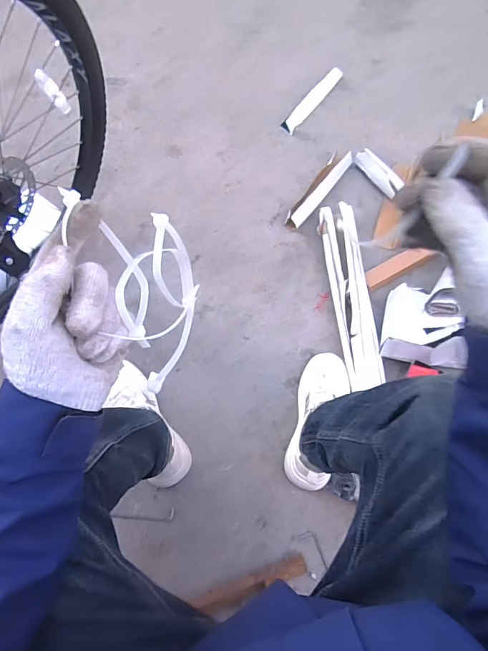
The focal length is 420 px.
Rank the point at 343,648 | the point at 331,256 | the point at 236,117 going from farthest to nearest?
the point at 236,117, the point at 331,256, the point at 343,648

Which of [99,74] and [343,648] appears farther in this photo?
[99,74]

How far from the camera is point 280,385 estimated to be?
90.8cm

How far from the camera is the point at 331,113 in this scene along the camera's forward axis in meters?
1.140

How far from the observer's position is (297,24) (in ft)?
4.008

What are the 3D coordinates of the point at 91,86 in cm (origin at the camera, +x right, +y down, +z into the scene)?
(-27.5, -42.9, 74.7)

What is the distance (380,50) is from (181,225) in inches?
32.15

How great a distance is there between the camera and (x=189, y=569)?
0.774m

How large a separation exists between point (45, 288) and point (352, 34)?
1.342 metres

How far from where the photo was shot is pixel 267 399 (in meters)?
0.894

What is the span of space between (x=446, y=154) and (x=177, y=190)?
0.872 metres

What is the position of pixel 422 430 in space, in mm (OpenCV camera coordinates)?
(172, 101, 400)

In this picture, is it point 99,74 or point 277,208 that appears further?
point 277,208

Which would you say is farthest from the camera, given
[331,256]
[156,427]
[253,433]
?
[331,256]

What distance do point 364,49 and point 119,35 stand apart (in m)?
0.707

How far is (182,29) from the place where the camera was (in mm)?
1204

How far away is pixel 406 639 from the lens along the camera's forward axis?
25.1 centimetres

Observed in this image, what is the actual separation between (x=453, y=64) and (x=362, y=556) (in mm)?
1375

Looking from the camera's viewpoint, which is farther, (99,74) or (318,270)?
(318,270)

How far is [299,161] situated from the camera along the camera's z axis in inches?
42.99

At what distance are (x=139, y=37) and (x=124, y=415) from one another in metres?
1.106

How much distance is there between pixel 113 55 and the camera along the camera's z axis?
1.157 metres

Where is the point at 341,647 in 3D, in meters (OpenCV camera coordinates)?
(0.060, 0.197, 0.253)
